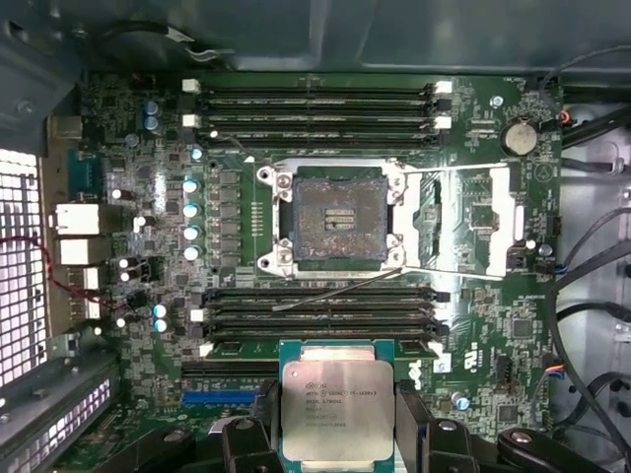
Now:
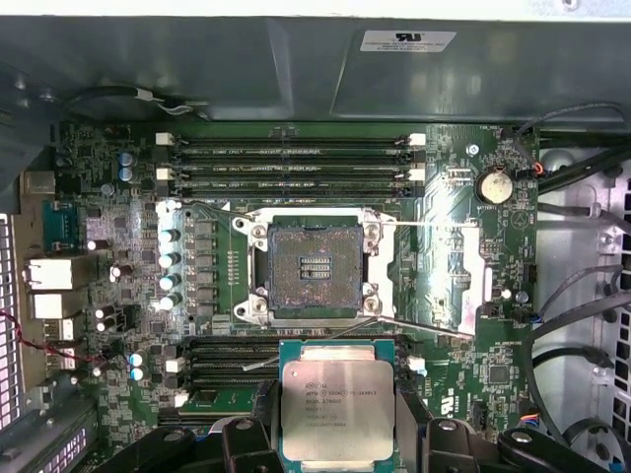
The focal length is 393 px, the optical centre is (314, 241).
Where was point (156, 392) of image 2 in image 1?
[179, 346]
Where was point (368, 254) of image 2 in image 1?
[393, 205]
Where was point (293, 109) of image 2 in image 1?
[320, 57]
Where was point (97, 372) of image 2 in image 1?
[121, 323]
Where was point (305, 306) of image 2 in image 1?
[329, 258]
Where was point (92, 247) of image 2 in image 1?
[117, 196]
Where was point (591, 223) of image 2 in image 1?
[613, 179]
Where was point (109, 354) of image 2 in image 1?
[134, 303]
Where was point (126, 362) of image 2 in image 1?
[149, 314]
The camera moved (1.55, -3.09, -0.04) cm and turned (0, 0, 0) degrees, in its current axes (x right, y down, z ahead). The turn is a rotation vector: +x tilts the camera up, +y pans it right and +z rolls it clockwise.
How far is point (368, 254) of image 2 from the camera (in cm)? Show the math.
Match in image 1: (393, 205)
Lens distortion: small
With the camera's turn undone = (393, 205) rotated by (0, 0, 0) degrees = (393, 205)
Shift in y = 205 - 254 = -49 px
Pixels from centre = 205 - 241 = -36 px
Depth = (focal length * move down - pixels from centre * move ahead) / shift = (393 * (-3.09) - (-36) * (-0.04)) / (-49) = (-1214.37 - 1.44) / (-49) = -1215.81 / (-49) = 24.8 cm
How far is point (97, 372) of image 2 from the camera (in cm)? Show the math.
Match in image 1: (121, 323)
Lens distortion: small
With the camera's turn undone = (121, 323) rotated by (0, 0, 0) degrees = (121, 323)
Shift in y = 323 - 372 = -49 px
Pixels from centre = 323 - 241 = 82 px
Depth = (focal length * move down - pixels from centre * move ahead) / shift = (393 * (-3.09) - 82 * (-0.04)) / (-49) = (-1214.37 - (-3.28)) / (-49) = -1211.09 / (-49) = 24.7 cm
